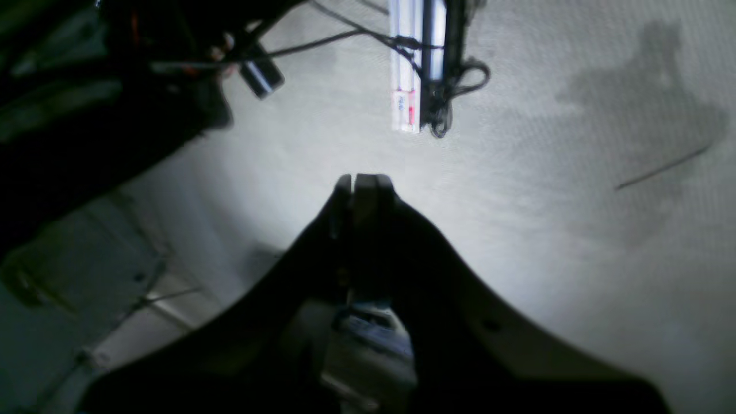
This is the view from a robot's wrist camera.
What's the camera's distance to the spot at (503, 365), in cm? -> That's 4.7 centimetres.
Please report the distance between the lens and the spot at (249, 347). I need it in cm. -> Close to 5.1 centimetres.
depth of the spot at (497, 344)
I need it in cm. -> Estimated at 5.1 centimetres.
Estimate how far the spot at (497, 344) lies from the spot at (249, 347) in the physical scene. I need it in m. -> 0.040 metres or so.
